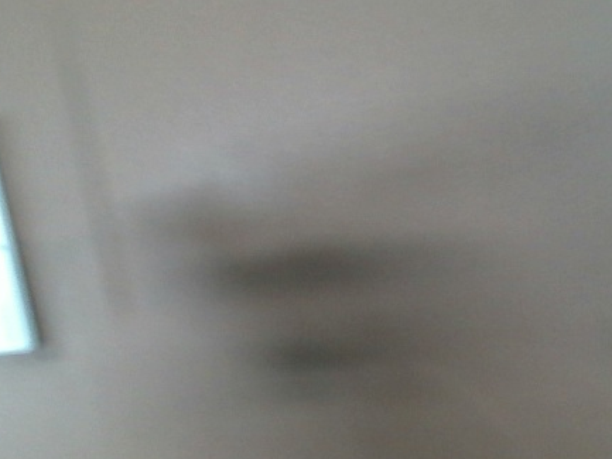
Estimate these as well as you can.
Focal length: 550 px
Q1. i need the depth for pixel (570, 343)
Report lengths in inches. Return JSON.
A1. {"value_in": 13.2}

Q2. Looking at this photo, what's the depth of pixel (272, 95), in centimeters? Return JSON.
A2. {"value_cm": 42.4}

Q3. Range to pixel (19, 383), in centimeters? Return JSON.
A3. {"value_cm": 60.0}

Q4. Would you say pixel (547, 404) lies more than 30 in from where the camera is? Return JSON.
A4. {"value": false}

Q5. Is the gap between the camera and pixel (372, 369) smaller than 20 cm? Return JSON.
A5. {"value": false}

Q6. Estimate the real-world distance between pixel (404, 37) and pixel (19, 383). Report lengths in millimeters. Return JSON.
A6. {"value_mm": 531}

